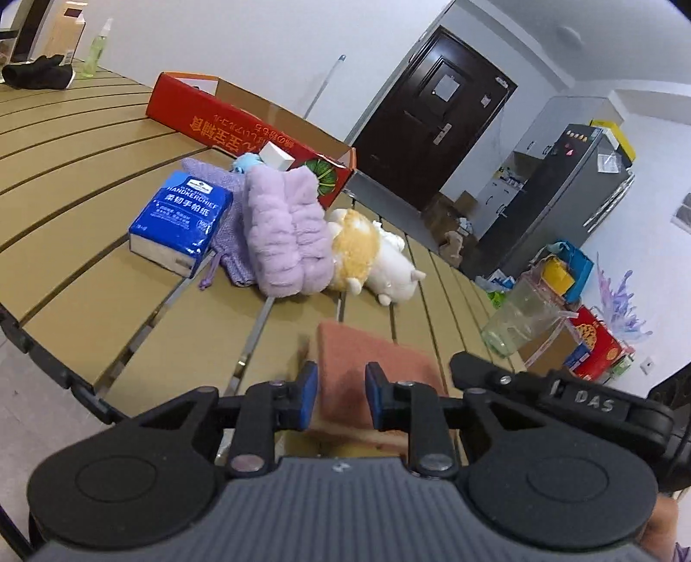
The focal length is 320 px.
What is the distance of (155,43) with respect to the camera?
3.984ft

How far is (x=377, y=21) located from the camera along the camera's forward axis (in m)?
1.190

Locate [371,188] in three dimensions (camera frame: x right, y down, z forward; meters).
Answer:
(0.332, -1.127, 3.472)

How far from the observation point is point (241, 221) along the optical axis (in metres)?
0.248

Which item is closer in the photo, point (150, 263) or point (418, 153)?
point (150, 263)

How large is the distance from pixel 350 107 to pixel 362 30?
440mm

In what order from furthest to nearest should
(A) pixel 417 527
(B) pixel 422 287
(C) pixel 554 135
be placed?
(C) pixel 554 135
(B) pixel 422 287
(A) pixel 417 527

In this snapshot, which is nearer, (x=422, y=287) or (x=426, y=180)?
(x=422, y=287)

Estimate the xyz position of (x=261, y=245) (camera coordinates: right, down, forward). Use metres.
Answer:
(-0.054, -0.030, 0.212)

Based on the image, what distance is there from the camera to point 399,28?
1.204m

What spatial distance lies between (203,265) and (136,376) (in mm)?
109

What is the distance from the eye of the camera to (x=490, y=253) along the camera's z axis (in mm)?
2463

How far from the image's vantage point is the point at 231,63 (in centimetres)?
131.7

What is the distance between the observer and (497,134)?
132.82 inches

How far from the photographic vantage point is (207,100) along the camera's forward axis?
36.2 cm

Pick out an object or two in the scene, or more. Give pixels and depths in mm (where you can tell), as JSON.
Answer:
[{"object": "small white box", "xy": [277, 157], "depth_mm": 356}, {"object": "blue tissue pack", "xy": [182, 215], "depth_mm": 199}, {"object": "open red carton", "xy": [242, 125], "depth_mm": 384}, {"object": "salmon-pink scouring sponge", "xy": [367, 355]}]

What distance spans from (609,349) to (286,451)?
5.577 feet

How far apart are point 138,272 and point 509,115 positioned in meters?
4.361
